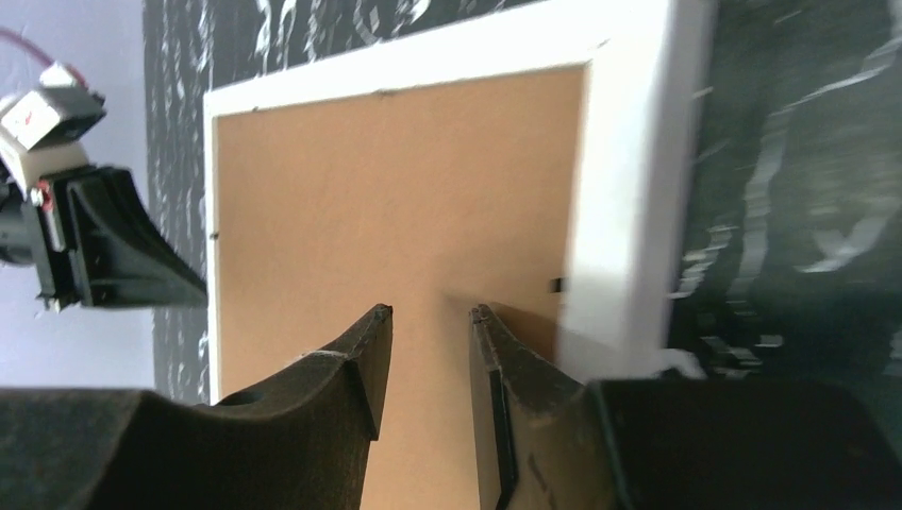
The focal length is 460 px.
Question: Is the brown backing board at (396, 191) right of the gripper or left of it?
Answer: left

Question: What's the along-axis gap between the gripper tips and the brown backing board at (396, 191), in centimetres? Leave out the unit.
Answer: 6.0

